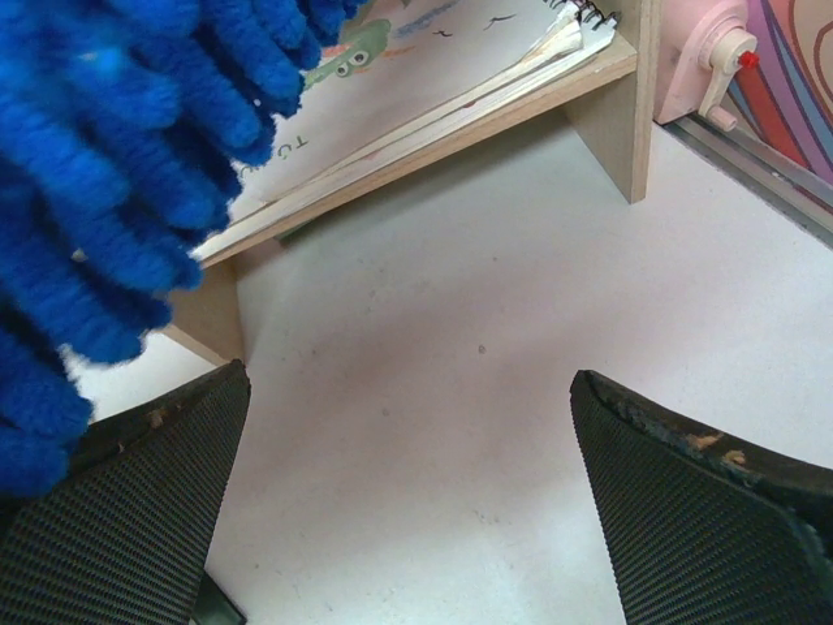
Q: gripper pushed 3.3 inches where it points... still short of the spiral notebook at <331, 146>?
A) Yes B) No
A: A)
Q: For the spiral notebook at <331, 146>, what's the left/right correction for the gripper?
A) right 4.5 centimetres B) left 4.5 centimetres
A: B)
